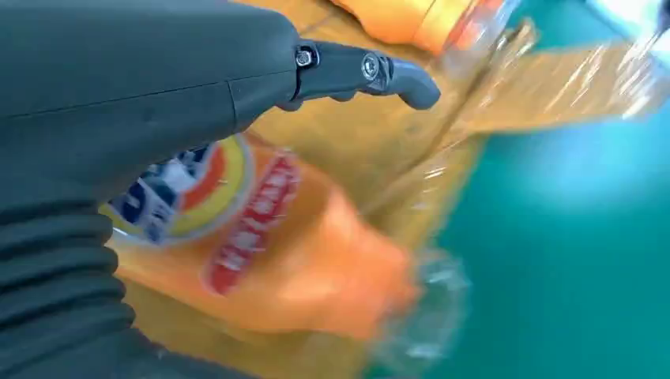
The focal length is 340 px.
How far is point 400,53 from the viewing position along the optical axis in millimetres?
241

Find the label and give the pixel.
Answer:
[197,198]
